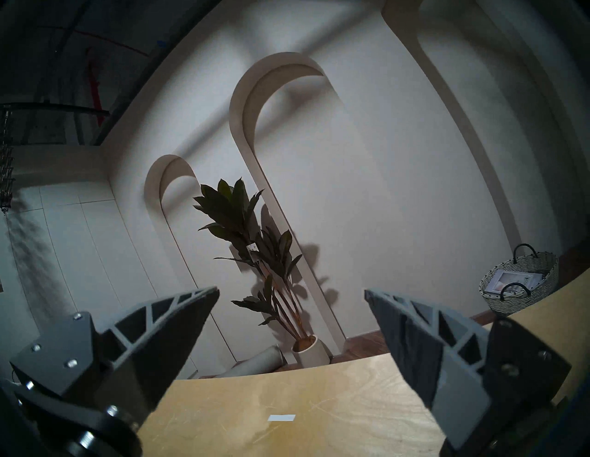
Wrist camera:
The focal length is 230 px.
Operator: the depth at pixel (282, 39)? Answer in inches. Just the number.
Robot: 56
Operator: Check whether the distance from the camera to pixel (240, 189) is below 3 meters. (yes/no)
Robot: Yes
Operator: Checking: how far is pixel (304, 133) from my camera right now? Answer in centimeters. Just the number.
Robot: 166
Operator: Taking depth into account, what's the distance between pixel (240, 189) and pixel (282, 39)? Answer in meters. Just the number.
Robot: 1.11
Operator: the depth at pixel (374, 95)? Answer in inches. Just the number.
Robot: 50
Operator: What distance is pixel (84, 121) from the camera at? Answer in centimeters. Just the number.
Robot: 296
